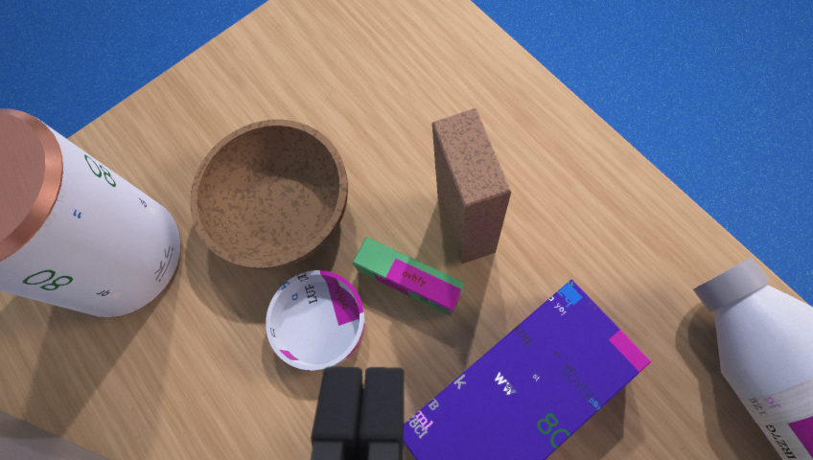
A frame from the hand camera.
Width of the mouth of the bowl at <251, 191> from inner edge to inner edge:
80 mm
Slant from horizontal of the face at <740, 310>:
47 deg
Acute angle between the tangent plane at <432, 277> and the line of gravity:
90 deg
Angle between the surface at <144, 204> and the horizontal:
89 deg
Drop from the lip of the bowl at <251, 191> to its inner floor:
27 mm
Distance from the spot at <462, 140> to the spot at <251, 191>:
154 mm
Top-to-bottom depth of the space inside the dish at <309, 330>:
12 mm
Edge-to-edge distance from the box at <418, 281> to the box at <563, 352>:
28 mm
